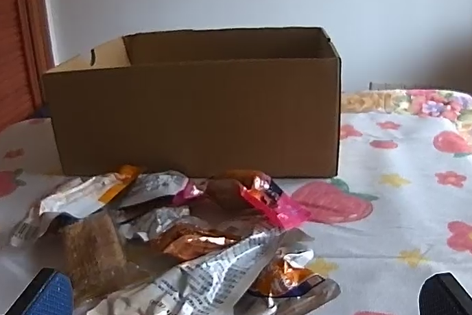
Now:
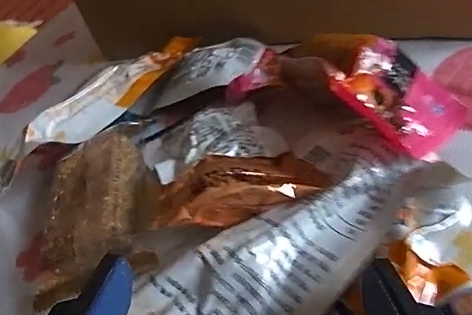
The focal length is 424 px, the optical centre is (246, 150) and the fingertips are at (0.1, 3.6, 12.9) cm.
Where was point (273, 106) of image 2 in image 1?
[198, 209]
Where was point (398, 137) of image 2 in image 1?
[276, 218]
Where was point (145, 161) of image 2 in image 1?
[122, 234]
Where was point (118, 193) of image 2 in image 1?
[119, 244]
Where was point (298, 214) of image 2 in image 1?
[227, 251]
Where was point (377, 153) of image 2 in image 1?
[264, 226]
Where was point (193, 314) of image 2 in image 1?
[177, 297]
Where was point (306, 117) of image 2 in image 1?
[220, 214]
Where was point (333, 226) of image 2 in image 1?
[244, 257]
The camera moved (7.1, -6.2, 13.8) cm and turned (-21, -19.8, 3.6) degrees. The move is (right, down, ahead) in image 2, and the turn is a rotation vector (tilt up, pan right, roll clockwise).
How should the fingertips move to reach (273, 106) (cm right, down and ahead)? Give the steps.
Match in image 1: (198, 209)
Lens distortion: small
With the camera's turn undone = (198, 209) rotated by (21, 19.8, -3.6) degrees = (348, 48)
Disparity in x = 348 - 273 = 75 px
Pixels from centre = 348 - 246 = 102 px
Depth = (focal length * move right - pixels from centre * move ahead) / disparity = (424 * 7.1 - 102 * 13.8) / 75 = (3010.4 - 1407.6) / 75 = 1602.8 / 75 = 21.4 cm
Right of the camera = (x - centre x) * depth / focal length = (273 - 246) * 21.4 / 424 = 1.4 cm
Down from the camera = (y - centre y) * depth / focal length = (106 - 150) * 21.4 / 424 = -2.2 cm
From the fingertips = (right, down, depth) - fingertips = (1.4, -2.2, 21.4) - (0.1, 3.6, 12.9) = (1.3, -5.8, 8.5) cm
Would the fingertips close on that exact spot? no
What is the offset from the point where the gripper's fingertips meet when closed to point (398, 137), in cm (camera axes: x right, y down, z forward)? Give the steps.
Match in image 1: (276, 218)
Lens distortion: small
With the camera's turn undone = (276, 218) rotated by (21, 19.8, -3.6) degrees = (436, 51)
Disparity in y = 51 - 137 = -86 px
Pixels from centre = 51 - 150 = -99 px
Depth = (focal length * move down - pixels from centre * move ahead) / disparity = (424 * (-6.2) - (-99) * 13.8) / (-86) = (-2628.8 - (-1366.2)) / (-86) = -1262.6 / (-86) = 14.7 cm
Right of the camera ~ 5.5 cm
Down from the camera ~ -0.5 cm
From the fingertips = (right, down, depth) - fingertips = (5.5, -0.5, 14.7) - (0.1, 3.6, 12.9) = (5.4, -4.1, 1.8) cm
Would the fingertips close on that exact spot? no
